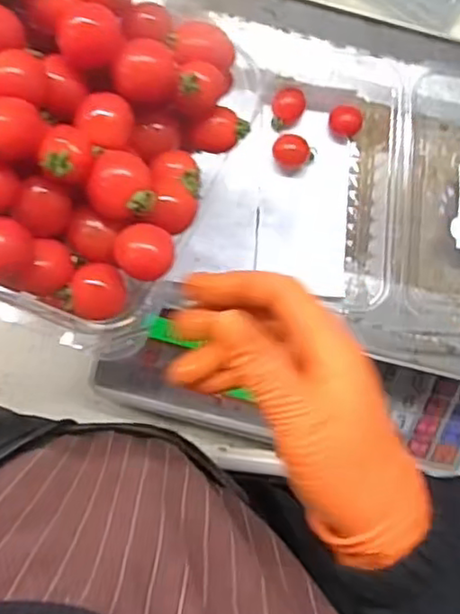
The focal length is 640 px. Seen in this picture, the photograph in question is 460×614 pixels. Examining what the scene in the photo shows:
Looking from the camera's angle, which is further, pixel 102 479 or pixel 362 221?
pixel 362 221

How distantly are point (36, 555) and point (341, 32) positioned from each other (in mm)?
380

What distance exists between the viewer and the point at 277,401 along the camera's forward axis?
0.261m

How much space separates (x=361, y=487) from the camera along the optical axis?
265 millimetres

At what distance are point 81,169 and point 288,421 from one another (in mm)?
129

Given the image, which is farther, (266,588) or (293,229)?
(293,229)

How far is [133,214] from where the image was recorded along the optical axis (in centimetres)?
25.9

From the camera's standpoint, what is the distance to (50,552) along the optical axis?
0.826 feet

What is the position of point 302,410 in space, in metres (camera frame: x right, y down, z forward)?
(0.029, 0.040, 0.261)

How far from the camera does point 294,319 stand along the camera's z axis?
29.0 centimetres

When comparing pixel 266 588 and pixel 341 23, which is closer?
pixel 266 588

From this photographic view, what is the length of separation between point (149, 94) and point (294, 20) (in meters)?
0.223

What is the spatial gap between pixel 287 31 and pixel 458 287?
0.728 ft

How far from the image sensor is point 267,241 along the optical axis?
1.415 feet

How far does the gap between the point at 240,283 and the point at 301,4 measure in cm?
25.8

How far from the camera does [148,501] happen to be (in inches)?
12.27

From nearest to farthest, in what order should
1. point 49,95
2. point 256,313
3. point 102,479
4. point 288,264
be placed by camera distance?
point 49,95 < point 256,313 < point 102,479 < point 288,264

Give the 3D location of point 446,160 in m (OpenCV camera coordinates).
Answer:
(0.151, -0.102, 0.429)

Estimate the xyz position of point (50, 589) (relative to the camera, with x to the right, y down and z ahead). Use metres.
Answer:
(-0.059, 0.092, 0.229)

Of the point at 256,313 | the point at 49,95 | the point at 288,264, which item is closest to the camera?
the point at 49,95

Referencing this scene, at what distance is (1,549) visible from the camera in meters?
0.244

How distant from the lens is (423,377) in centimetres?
48.0

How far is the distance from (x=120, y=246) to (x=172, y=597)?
0.131 meters
